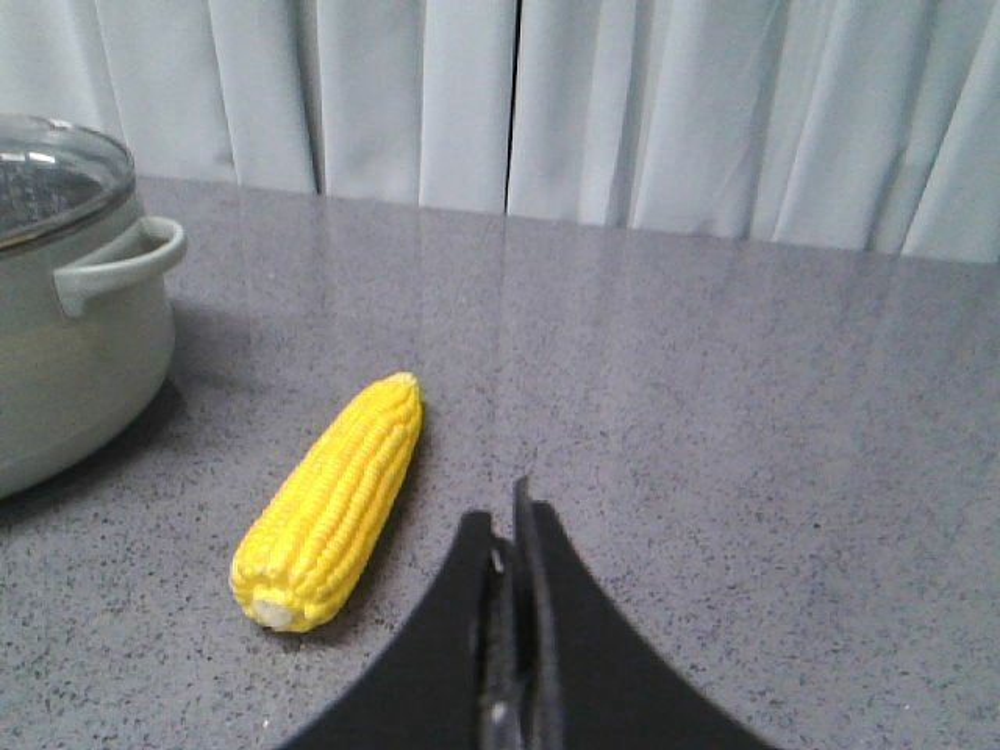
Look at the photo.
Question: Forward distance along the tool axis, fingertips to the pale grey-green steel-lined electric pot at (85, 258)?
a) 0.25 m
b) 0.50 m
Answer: a) 0.25 m

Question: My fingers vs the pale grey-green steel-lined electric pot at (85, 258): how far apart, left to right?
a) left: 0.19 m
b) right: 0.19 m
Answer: a) left: 0.19 m

